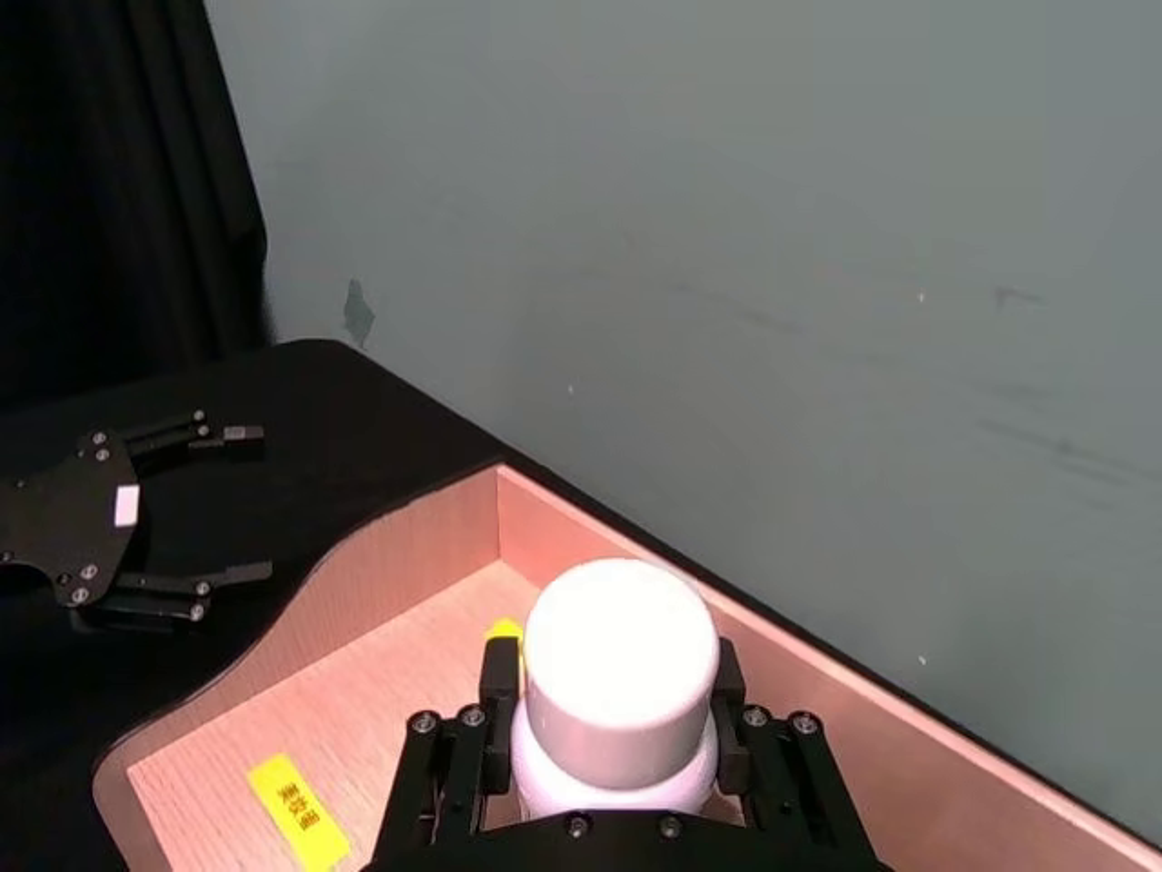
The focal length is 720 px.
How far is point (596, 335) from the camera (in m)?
0.51
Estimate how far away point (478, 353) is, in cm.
62.9
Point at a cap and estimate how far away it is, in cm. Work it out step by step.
Pixel: (618, 663)
Edge pixels: (621, 558), (621, 789)
Apparent size = 789 − 558 = 231 px
Real size ≈ 4.1 cm
Depth = focal length × real size / apparent size = 720 × 4.1 / 231 = 12.8 cm
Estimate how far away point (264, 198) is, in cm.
86.4
